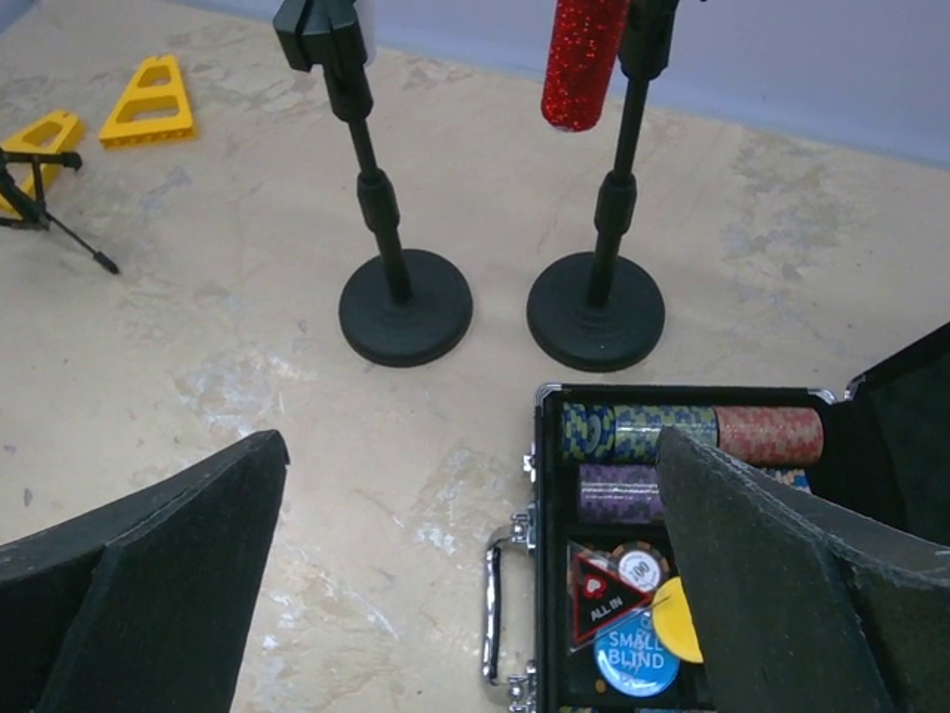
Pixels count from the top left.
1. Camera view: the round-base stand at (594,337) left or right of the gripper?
right
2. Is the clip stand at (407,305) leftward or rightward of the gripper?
left
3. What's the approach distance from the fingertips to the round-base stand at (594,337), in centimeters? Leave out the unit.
27.5
